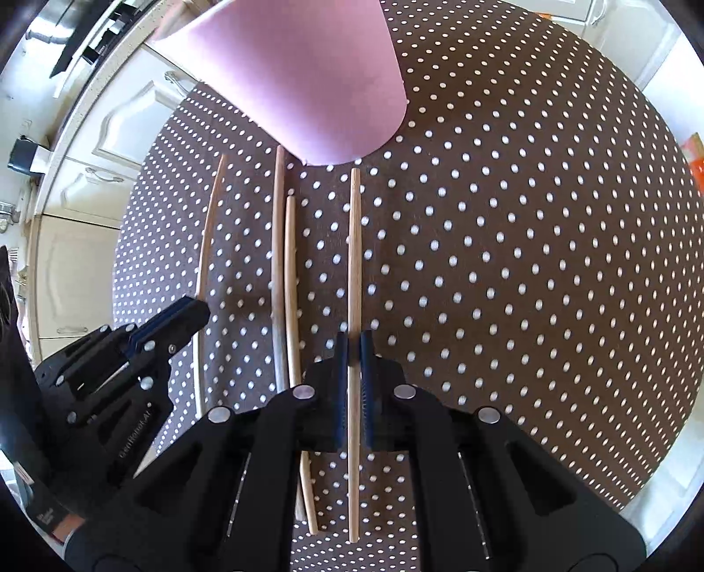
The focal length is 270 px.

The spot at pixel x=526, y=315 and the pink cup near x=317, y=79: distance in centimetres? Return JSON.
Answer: {"result_cm": 13.6}
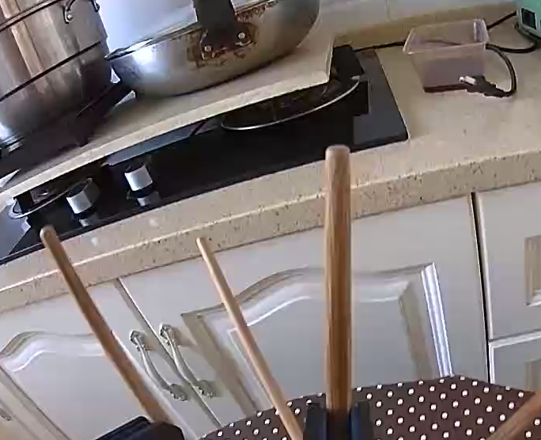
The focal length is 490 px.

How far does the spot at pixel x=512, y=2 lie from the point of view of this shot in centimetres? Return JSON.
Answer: {"result_cm": 80.3}
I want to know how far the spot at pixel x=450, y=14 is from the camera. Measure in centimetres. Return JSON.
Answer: {"result_cm": 83.6}
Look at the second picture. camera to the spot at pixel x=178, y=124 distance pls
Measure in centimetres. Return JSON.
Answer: {"result_cm": 57.1}
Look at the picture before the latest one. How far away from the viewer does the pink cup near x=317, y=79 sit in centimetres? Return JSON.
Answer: {"result_cm": 8.6}
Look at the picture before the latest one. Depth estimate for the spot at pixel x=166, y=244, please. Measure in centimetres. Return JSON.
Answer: {"result_cm": 17.7}
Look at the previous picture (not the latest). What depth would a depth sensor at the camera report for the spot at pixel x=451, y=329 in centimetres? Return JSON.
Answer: {"result_cm": 11.7}
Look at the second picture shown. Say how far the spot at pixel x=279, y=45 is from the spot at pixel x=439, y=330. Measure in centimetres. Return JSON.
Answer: {"result_cm": 40.0}
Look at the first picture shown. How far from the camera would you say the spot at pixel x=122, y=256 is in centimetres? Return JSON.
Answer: {"result_cm": 19.9}
